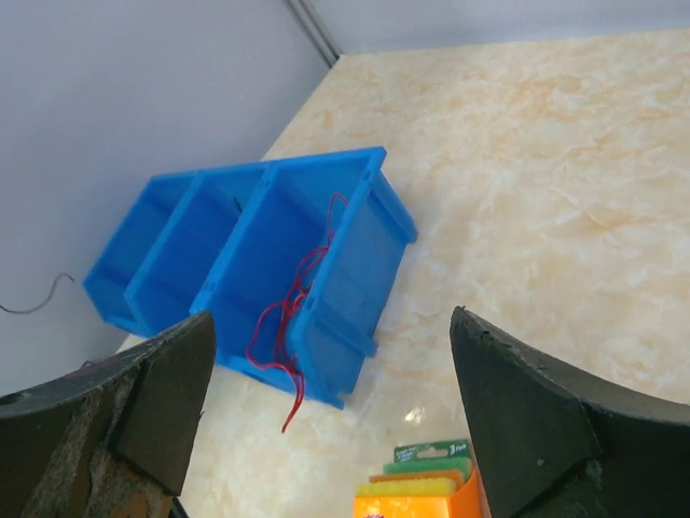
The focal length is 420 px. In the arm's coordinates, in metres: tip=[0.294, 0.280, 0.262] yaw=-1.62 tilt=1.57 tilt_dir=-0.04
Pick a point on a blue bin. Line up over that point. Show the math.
Blue bin: pixel (281, 226)
Going straight down, the gripper lands at: (504, 473)
Gap right in the image: about -0.176 m
Gap up in the image: about 0.274 m
Image right, in the arm's axes = (cos(yaw), sin(yaw)) = (cos(-1.62), sin(-1.62)) = (-0.049, -0.999)
Image up, in the arm's axes = (-sin(yaw), cos(yaw)) = (0.999, -0.049)
Move = gap right * image right + gap up * image up = -0.176 * (-0.049, -0.999) + 0.274 * (0.999, -0.049) = (0.282, 0.162) m
Target = tip + move = (0.294, 0.280) + (0.282, 0.162) = (0.576, 0.442) m
Distance to move = sqrt(0.282^2 + 0.162^2) = 0.325 m
Already lined up (within 0.02 m)? 0.325 >= 0.02, so no
